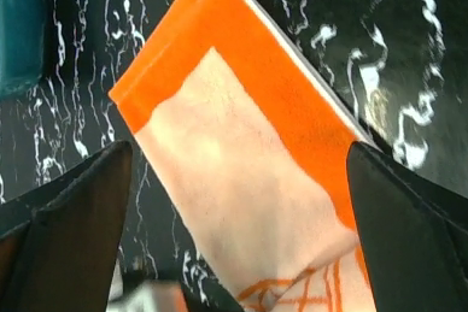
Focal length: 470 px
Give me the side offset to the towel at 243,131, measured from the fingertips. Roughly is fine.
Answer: 2 mm to the right.
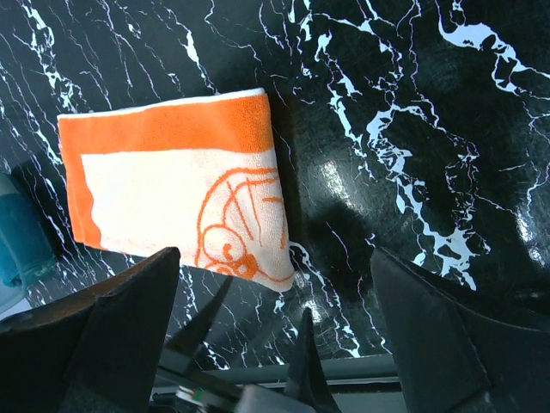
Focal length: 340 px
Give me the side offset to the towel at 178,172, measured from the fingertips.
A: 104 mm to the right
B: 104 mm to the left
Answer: B: 104 mm to the left
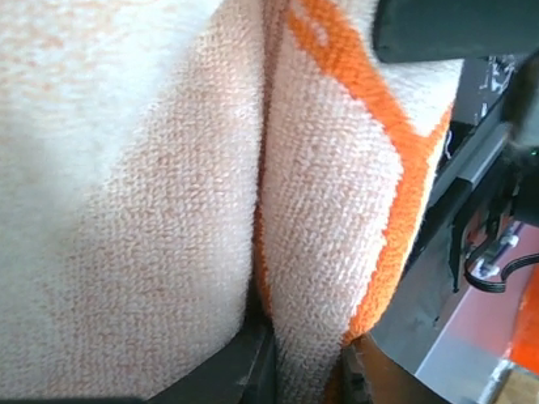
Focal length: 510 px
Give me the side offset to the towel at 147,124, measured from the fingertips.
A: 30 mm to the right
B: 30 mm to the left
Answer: B: 30 mm to the left
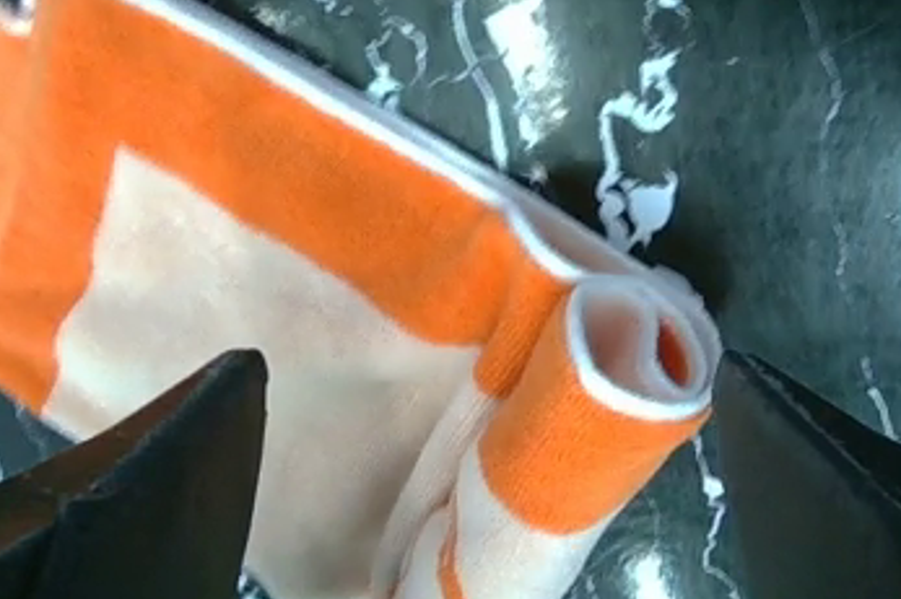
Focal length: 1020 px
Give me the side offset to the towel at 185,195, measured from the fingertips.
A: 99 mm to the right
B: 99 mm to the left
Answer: B: 99 mm to the left
